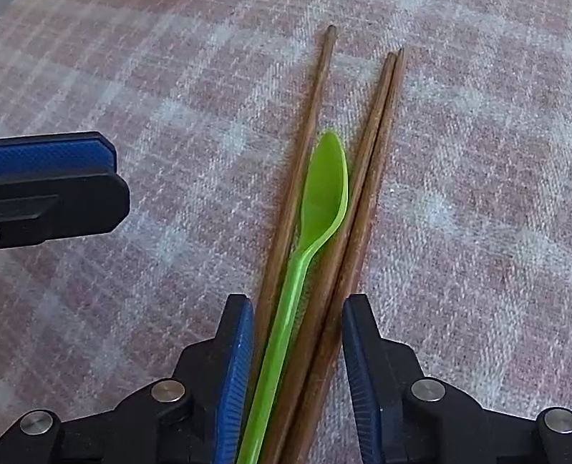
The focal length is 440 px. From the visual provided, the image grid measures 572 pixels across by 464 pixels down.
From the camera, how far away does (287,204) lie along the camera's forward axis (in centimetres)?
15.3

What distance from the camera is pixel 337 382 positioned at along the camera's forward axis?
0.130 m

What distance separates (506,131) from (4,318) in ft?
0.728

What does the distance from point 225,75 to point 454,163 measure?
104 mm

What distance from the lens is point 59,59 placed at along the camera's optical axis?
22.2 centimetres

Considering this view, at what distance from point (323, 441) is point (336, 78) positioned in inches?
5.31

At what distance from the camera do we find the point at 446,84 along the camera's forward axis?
0.517 ft

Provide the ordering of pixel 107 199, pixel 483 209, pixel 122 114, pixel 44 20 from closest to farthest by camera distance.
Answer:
pixel 107 199 → pixel 483 209 → pixel 122 114 → pixel 44 20

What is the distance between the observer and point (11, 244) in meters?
0.094

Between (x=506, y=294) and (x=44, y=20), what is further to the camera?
(x=44, y=20)

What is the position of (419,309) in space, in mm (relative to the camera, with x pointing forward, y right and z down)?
(132, 41, 25)

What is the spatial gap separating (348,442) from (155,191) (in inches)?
4.61

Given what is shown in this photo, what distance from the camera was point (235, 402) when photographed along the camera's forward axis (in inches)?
3.63

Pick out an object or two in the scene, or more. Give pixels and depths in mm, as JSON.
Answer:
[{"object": "green plastic spoon", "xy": [317, 213], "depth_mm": 145}]

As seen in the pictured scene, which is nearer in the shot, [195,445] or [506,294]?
[195,445]

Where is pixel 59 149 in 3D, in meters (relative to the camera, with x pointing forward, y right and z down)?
(0.114, -0.066, -0.022)

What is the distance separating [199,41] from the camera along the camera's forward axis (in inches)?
7.71

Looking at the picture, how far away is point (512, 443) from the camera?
0.068m
